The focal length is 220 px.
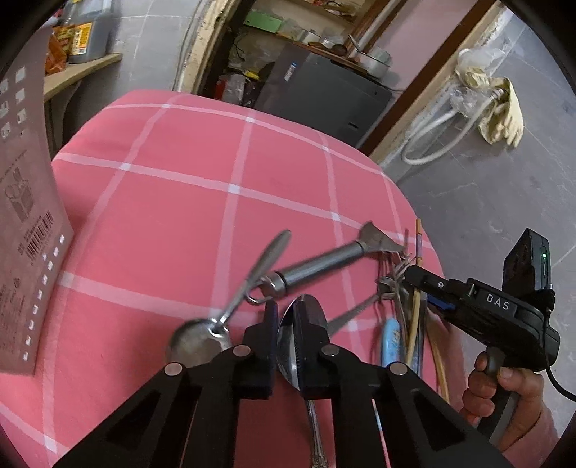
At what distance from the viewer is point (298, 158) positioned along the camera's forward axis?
22.4cm

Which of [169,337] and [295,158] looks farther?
[295,158]

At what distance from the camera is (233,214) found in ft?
0.536

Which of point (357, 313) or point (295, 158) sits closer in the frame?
point (357, 313)

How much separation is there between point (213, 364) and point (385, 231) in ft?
0.741

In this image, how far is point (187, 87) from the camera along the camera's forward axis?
0.454 m

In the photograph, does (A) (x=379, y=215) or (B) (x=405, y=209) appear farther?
(B) (x=405, y=209)

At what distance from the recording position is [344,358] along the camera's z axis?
0.074 m

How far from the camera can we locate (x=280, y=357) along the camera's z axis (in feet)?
0.376

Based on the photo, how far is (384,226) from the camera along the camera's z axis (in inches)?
9.42

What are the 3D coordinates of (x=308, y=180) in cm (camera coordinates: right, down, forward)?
(2.4, -7.1, 21.6)

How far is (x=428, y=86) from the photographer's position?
18.82 inches

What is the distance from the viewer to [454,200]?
550 mm

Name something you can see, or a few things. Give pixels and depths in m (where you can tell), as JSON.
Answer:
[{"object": "steel peeler", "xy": [324, 261], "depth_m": 0.158}, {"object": "printed pink box", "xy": [29, 234]}, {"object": "steel spoon", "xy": [286, 346], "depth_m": 0.117}, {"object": "pink checked cloth", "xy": [173, 173], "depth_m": 0.156}]

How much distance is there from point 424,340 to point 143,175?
0.277 m

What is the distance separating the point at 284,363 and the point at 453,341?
20.5cm

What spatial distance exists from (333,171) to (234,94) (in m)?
1.366

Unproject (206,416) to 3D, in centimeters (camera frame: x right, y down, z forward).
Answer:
(-2.2, 4.6, 4.6)
